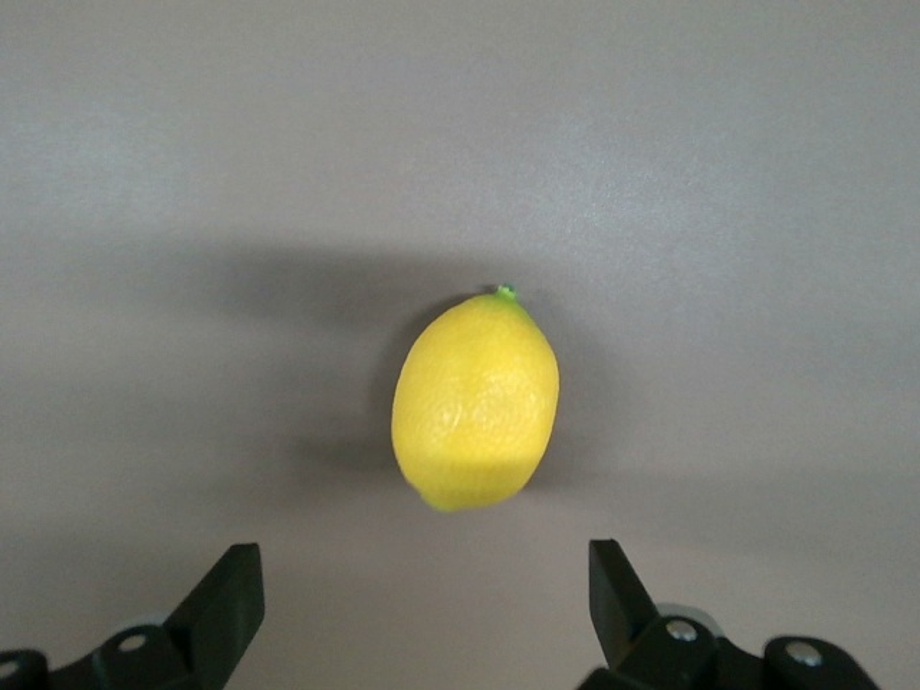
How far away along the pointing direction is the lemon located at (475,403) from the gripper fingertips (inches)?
2.1 inches

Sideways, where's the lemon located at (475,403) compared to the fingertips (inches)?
0.6 inches to the right

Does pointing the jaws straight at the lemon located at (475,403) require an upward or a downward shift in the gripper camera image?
up

